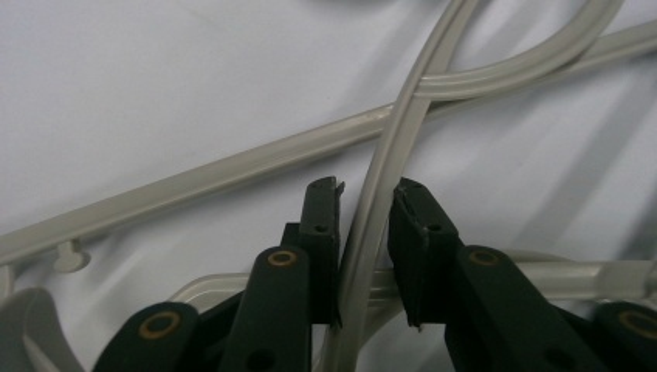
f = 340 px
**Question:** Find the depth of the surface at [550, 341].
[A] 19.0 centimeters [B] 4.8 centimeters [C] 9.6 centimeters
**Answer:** [B]

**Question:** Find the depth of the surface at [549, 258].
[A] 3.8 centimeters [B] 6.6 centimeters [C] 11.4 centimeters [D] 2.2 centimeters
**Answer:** [C]

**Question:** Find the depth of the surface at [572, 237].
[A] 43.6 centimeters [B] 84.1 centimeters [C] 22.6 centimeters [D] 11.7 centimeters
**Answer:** [D]

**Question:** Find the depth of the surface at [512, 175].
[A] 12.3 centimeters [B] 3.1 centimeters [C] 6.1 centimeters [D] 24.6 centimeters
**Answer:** [A]

